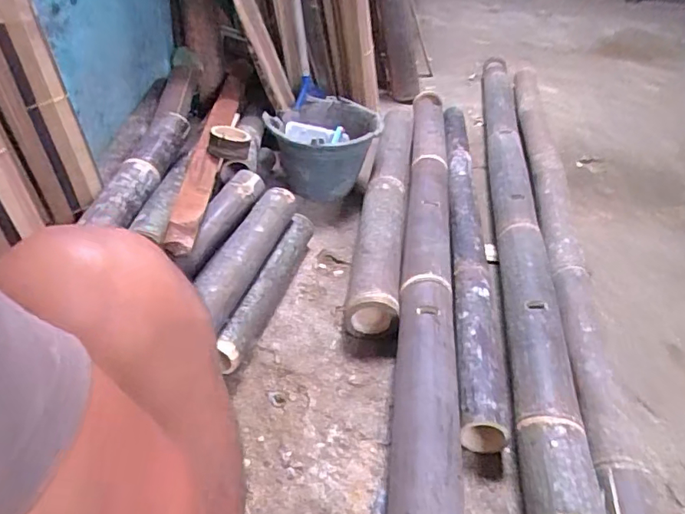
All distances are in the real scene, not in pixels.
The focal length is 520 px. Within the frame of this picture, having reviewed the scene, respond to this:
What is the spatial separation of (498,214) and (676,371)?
16.67 inches

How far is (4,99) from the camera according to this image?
2.460 feet

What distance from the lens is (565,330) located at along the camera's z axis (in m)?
0.829

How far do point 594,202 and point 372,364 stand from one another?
758 millimetres

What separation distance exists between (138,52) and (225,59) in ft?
1.218

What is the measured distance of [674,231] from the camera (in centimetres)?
119.3

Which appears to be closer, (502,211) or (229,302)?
(229,302)

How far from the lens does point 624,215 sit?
4.032 ft

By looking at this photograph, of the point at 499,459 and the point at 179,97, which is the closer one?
the point at 499,459

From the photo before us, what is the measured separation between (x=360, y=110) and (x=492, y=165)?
0.359m

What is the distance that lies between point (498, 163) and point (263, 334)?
2.395 feet

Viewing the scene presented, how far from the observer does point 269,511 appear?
64.2 cm

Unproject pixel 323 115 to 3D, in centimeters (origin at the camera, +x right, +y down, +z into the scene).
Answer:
(-4.4, -32.6, 118.9)

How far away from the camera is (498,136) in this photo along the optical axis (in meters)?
1.346

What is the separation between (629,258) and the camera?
1081 millimetres

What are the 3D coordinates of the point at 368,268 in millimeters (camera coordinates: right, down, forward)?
(46, 21, 901)

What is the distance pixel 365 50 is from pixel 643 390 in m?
0.975

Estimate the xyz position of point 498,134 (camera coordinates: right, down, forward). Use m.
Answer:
(0.410, -0.320, 1.350)

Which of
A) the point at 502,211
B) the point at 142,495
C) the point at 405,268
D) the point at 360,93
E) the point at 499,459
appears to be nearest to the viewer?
the point at 142,495

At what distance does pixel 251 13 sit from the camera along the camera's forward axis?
120.8 cm

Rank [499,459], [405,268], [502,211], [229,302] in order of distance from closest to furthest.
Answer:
[499,459] < [229,302] < [405,268] < [502,211]

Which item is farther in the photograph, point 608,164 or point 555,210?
point 608,164

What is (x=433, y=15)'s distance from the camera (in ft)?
6.965
